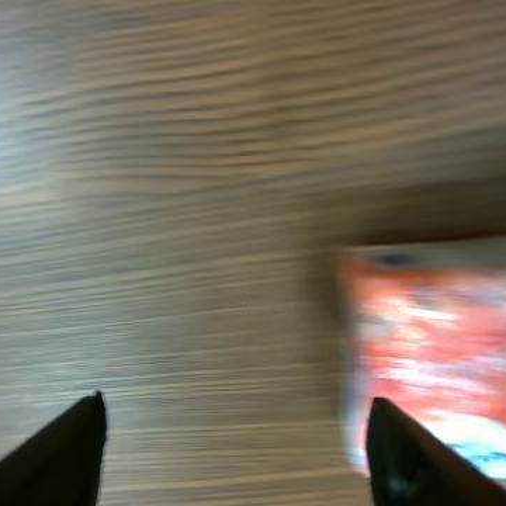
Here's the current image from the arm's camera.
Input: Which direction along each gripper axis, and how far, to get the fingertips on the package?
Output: right 2.5 inches, up 0.2 inches, forward 1.6 inches
